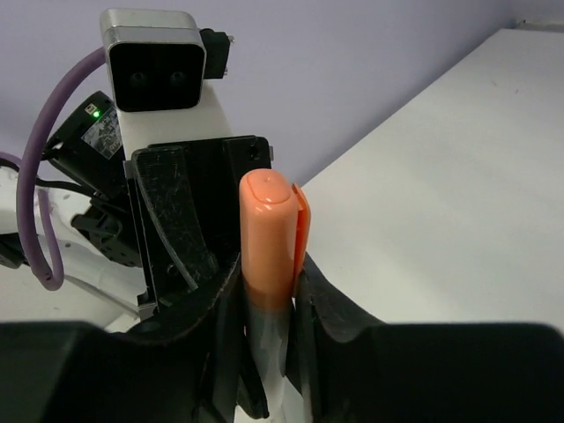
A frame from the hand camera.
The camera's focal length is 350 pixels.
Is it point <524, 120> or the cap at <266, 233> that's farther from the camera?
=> point <524, 120>
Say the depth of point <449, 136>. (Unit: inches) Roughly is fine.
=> 23 in
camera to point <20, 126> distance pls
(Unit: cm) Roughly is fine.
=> 58 cm
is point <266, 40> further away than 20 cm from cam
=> yes
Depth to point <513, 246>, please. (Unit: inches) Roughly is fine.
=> 16 in
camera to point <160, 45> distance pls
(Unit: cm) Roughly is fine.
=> 15 cm
